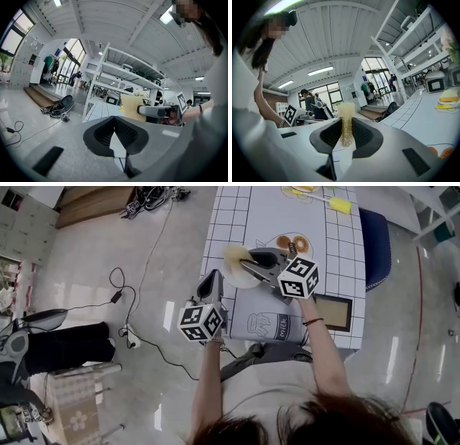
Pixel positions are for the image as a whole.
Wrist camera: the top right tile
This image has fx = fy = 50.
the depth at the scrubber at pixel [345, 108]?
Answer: 0.11 meters
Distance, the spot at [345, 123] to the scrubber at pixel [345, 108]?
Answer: 0.03 meters
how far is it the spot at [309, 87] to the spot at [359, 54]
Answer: 4.16 meters
